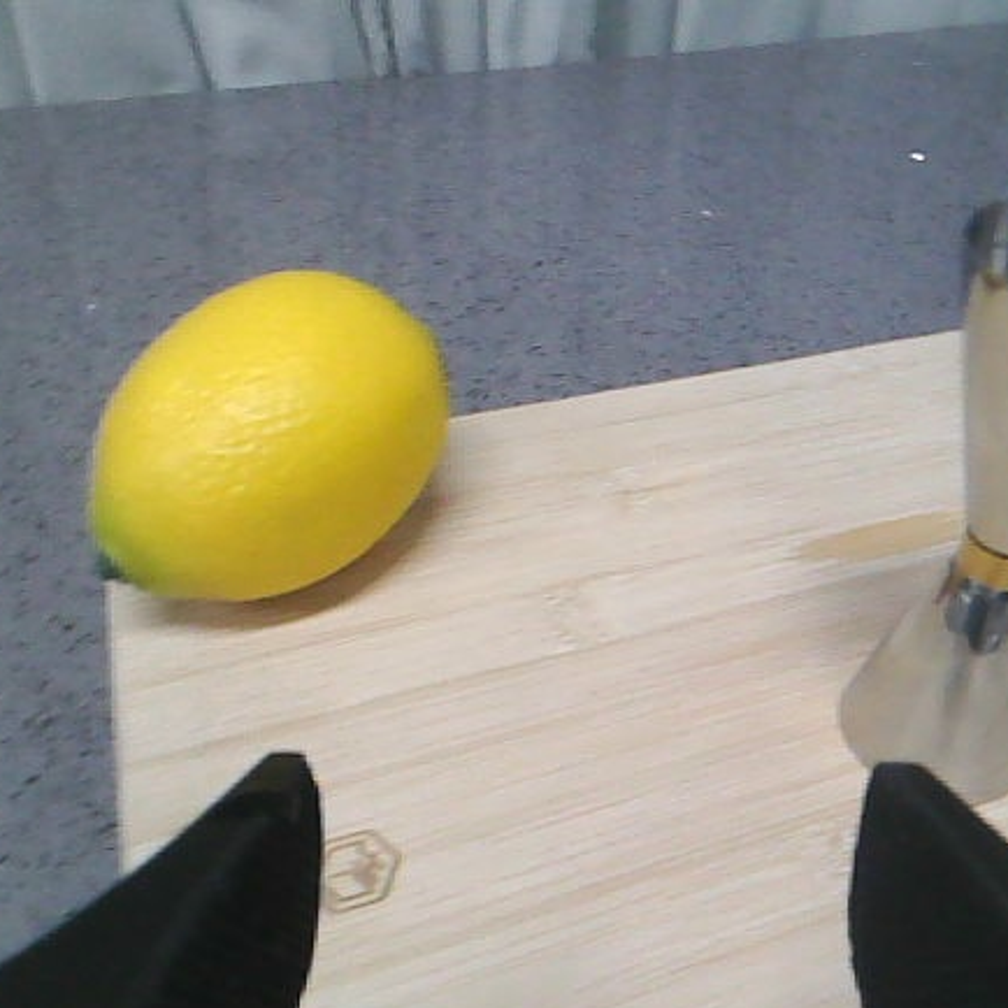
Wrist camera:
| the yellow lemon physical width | 8cm |
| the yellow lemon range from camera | 24cm |
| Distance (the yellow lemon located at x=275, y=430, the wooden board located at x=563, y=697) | 8cm |
